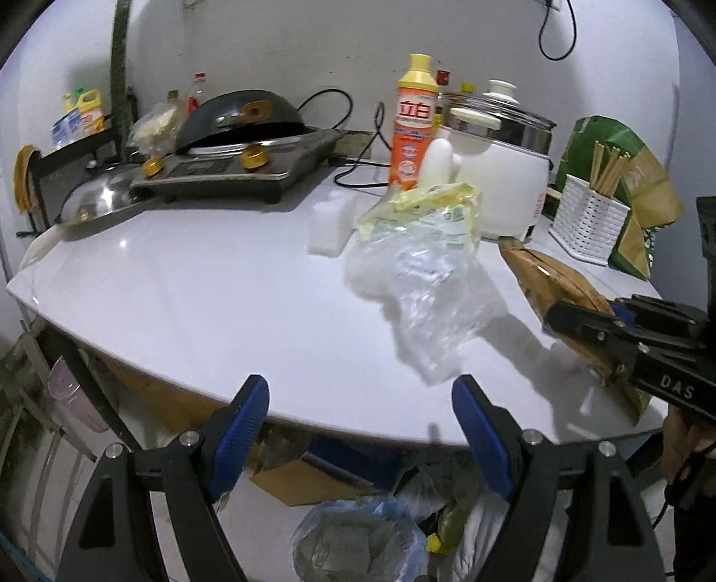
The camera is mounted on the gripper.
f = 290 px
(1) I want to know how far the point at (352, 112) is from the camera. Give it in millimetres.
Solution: I'd estimate 640 millimetres.
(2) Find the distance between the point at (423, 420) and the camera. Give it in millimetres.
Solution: It's 161 millimetres away.
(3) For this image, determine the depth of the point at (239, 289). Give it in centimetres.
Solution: Roughly 25.0 centimetres.
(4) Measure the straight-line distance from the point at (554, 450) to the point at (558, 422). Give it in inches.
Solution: Straight line: 5.4 inches.
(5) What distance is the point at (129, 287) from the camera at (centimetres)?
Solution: Roughly 24.3 centimetres.
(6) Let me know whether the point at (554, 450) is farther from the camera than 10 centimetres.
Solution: no
